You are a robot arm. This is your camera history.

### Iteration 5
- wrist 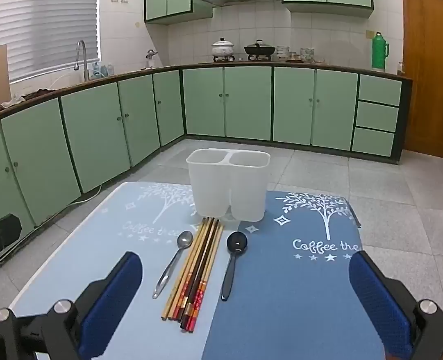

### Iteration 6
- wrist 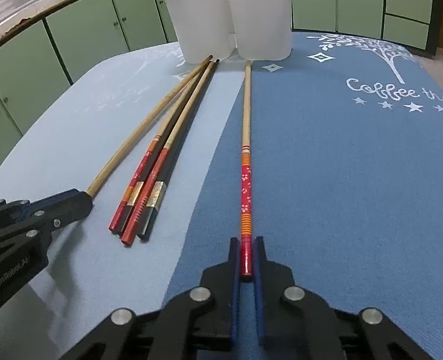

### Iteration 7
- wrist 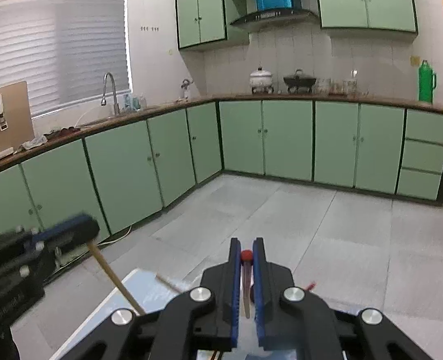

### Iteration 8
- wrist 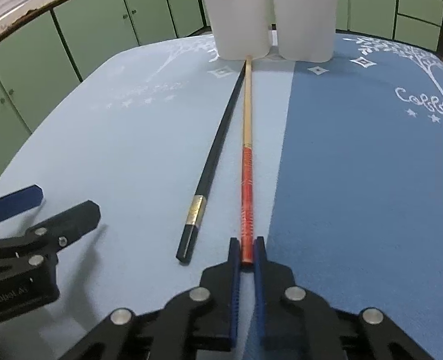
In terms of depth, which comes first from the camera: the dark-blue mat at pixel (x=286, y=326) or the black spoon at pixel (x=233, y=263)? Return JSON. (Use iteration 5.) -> {"result": "dark-blue mat"}
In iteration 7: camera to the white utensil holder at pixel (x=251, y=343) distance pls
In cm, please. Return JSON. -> {"result_cm": 34.6}
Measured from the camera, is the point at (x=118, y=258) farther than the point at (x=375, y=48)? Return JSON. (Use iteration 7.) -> {"result": false}
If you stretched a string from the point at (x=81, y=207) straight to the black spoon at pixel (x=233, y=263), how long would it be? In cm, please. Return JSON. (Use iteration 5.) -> {"result_cm": 151.1}
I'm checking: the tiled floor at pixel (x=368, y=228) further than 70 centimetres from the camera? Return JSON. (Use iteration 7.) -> {"result": true}
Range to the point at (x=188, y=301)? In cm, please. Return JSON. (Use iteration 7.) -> {"result_cm": 7.3}
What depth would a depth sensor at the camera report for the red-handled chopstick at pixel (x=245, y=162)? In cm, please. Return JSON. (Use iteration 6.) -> {"result_cm": 16.0}
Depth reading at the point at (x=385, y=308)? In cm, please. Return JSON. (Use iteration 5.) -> {"result_cm": 6.7}
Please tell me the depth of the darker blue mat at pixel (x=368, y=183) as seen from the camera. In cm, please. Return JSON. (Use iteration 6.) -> {"result_cm": 13.3}
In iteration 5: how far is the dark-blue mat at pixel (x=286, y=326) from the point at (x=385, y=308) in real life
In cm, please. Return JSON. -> {"result_cm": 25.3}
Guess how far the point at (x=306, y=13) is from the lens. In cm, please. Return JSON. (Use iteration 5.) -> {"result_cm": 202.0}
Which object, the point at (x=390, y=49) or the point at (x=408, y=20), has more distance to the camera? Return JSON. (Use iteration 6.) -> {"result": "point at (x=408, y=20)"}
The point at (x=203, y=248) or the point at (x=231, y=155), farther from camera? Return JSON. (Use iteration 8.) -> {"result": "point at (x=231, y=155)"}
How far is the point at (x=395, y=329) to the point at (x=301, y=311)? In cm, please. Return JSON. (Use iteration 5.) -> {"result_cm": 27.2}
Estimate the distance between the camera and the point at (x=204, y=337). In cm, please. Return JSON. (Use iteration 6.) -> {"result_cm": 6.1}
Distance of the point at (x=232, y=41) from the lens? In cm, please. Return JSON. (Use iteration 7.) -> {"result_cm": 225.8}
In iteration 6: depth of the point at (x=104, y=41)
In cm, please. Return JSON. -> {"result_cm": 131.1}
